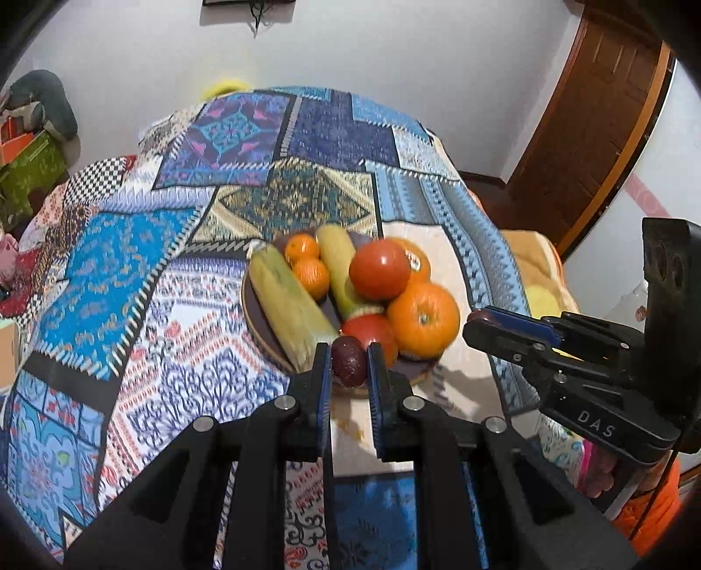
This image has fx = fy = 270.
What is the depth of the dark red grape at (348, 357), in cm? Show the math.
Actual span ≈ 2.4 cm
Edges: (347, 335), (351, 388)
Apparent span = √((351 − 347)² + (388 − 335)²) = 53 px
Distance from the camera = focal length × actual span ÷ apparent span = 270 × 2.4 ÷ 53 = 12.2 cm
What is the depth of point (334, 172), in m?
0.390
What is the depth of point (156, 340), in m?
0.178
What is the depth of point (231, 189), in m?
0.336
